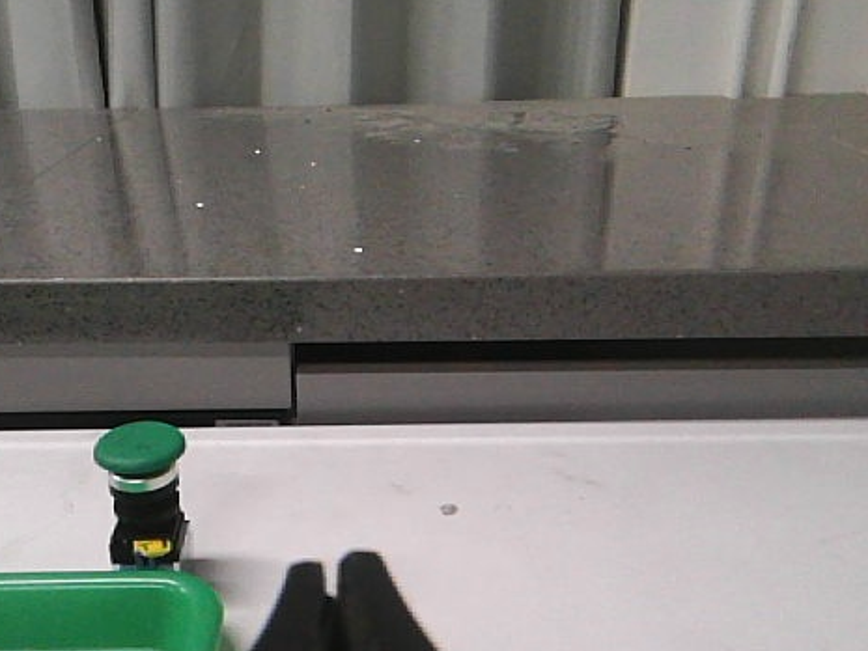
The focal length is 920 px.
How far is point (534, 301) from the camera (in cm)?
51.6
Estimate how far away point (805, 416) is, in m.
0.56
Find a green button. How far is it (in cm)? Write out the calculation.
Position in the image: (139, 448)
Opposite edges: (94, 449), (183, 449)
Size in pixels = 183 − 94 = 89 px
Actual size ≈ 3.8 cm
Distance = focal length × actual size ÷ size in pixels = 920 × 3.8 ÷ 89 = 39.3 cm
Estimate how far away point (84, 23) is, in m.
1.08
